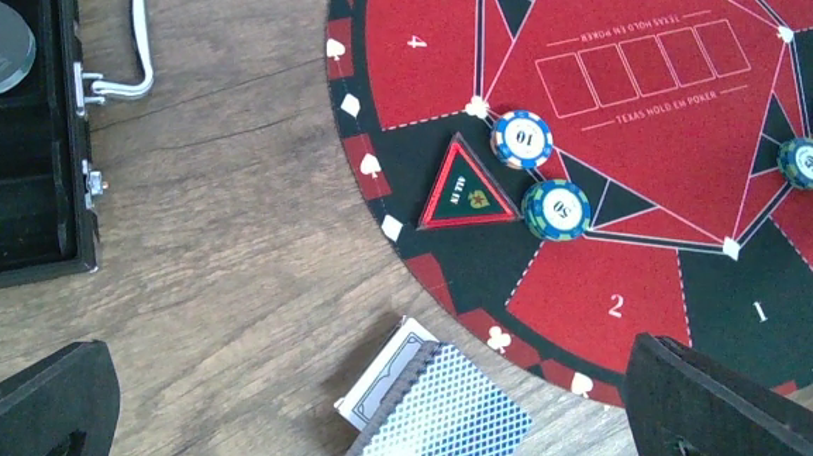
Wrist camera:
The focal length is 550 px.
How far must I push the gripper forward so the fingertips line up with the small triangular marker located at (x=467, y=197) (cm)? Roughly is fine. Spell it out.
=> twenty-four centimetres
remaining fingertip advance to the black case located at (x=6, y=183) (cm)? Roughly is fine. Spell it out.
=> nineteen centimetres
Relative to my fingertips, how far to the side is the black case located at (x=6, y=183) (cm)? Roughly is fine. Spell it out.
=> left nineteen centimetres
